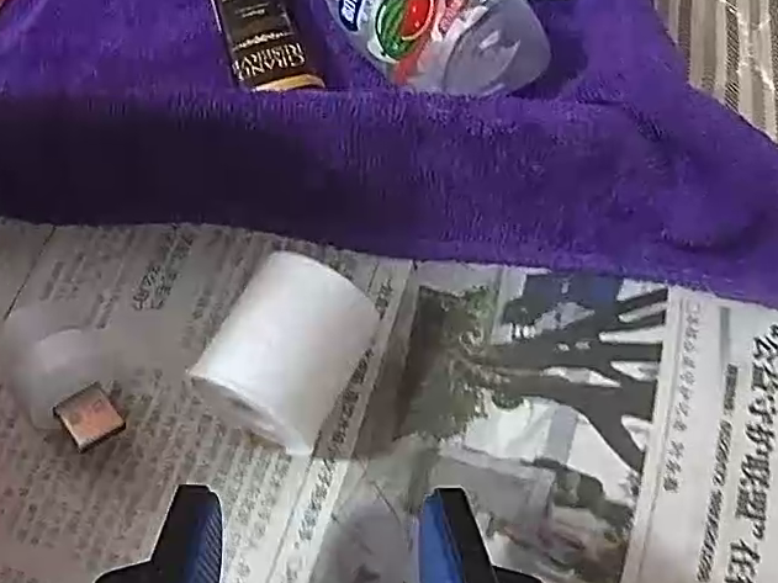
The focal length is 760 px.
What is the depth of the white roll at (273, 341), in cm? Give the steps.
True size ≈ 2.5 cm
Endpoints: (227, 316), (346, 382)
Size in the image = √((346 − 227)² + (382 − 316)²) = 136 px
Depth = focal length × true size ÷ size in the image = 760 × 2.5 ÷ 136 = 14.0 cm
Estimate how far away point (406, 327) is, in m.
0.166
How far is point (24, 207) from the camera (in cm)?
19.5
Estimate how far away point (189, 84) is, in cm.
21.0
